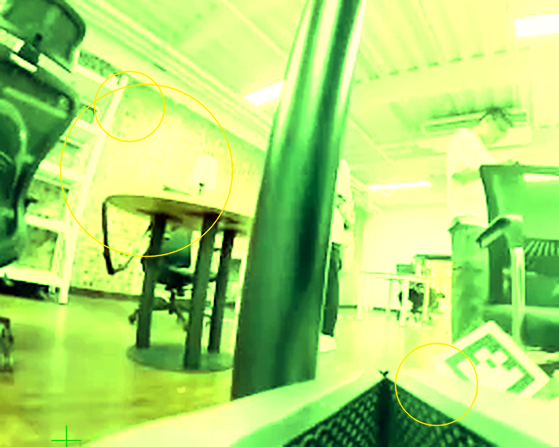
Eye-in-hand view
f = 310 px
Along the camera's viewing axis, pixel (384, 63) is 3.03 m out.
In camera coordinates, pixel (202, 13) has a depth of 2.92 m.
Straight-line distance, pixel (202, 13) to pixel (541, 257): 3.59 m.
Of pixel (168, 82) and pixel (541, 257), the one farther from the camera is pixel (168, 82).
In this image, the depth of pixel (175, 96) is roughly 3.62 m.
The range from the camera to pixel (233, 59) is 3.50 m.
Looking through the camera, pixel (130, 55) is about 3.19 m away.
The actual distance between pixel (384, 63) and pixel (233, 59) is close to 1.79 m.
